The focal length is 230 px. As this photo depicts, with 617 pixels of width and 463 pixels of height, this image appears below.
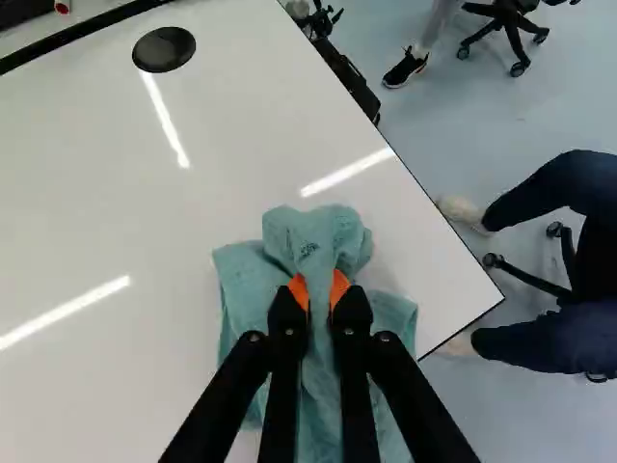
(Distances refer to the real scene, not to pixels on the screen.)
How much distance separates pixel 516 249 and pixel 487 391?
2.122ft

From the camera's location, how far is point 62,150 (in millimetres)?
272

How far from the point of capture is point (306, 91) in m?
0.310

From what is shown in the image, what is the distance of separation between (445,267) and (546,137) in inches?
65.72

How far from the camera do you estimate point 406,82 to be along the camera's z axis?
1340 millimetres

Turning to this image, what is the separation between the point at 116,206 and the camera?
0.256 metres

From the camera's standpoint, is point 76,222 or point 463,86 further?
point 463,86

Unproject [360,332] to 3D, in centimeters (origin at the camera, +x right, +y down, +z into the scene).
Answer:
(2.2, 4.6, 11.6)

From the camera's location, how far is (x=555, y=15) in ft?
5.146

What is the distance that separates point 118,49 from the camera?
0.319 metres

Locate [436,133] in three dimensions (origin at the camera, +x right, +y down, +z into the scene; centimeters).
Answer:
(65.7, -58.9, 126.7)

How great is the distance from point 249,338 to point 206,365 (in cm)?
13.6

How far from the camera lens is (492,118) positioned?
1.308 m

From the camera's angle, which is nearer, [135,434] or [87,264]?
[135,434]

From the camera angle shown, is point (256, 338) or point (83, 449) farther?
point (83, 449)

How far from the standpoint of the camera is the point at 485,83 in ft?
4.503

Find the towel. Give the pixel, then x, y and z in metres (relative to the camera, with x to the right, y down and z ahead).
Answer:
[318,236], at (0.001, -0.002, 0.155)

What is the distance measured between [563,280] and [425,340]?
1335 millimetres
